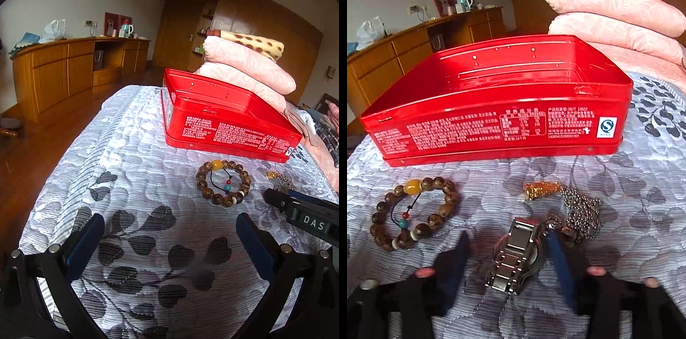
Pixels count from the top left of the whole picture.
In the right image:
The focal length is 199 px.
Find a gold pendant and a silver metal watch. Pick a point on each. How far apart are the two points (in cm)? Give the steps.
Gold pendant: pixel (537, 191), depth ≈ 14.2 cm
Silver metal watch: pixel (516, 253), depth ≈ 10.7 cm
Offset in the image plane ≈ 3.8 cm
Depth offset = 14.2 - 10.7 = 3.5 cm
Total distance = sqrt(offset in the image plane^2 + depth offset^2) = sqrt(3.8^2 + 3.5^2) = 5.2 cm
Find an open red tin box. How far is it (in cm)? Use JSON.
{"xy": [496, 118], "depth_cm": 14.2}
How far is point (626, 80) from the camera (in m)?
0.121
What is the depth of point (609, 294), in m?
0.062
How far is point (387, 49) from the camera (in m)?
1.020
